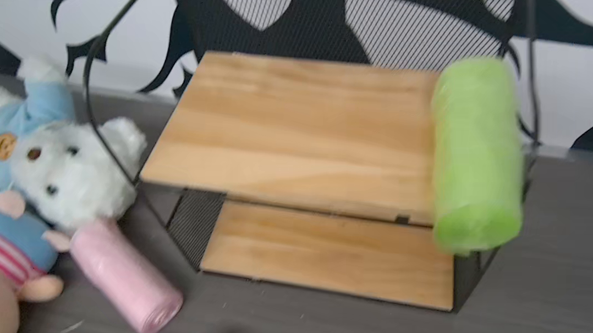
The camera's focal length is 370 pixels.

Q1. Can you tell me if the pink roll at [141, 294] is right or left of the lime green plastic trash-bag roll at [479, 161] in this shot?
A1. left

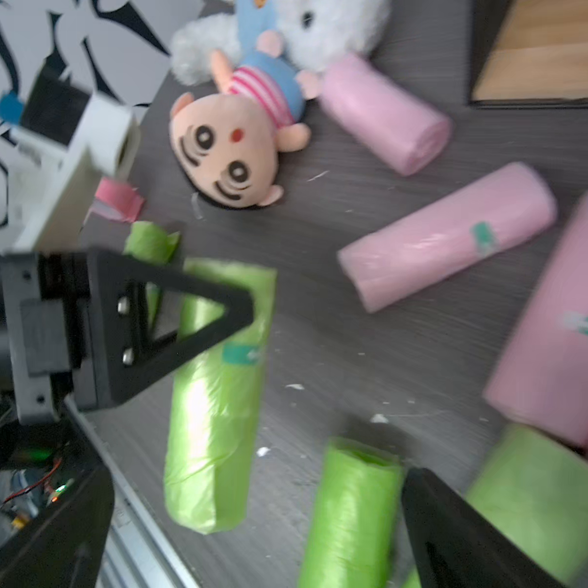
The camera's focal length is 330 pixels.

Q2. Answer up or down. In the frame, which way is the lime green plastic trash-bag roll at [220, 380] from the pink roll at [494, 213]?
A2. down

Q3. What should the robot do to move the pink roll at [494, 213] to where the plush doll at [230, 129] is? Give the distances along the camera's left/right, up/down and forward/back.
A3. 185 millimetres left; 103 millimetres up; 110 millimetres forward

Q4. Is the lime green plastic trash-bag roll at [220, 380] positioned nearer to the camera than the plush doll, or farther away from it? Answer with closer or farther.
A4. closer

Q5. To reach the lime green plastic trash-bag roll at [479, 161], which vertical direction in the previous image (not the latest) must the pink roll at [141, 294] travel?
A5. up

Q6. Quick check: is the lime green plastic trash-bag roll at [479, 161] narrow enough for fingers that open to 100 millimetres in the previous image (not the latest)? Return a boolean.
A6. true

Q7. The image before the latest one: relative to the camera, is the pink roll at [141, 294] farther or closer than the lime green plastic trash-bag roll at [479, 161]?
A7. farther

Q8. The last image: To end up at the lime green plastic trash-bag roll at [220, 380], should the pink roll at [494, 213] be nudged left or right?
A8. left

